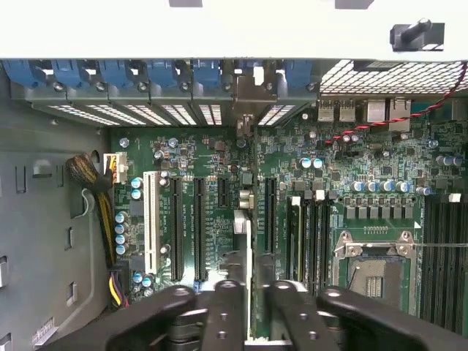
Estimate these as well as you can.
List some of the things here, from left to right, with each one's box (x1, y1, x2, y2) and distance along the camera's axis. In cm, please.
- black yellow cable bundle: [66, 154, 116, 268]; 17.9 cm
- black yellow cable bundle: [108, 272, 129, 308]; 21.3 cm
- green motherboard: [111, 115, 468, 338]; 24.8 cm

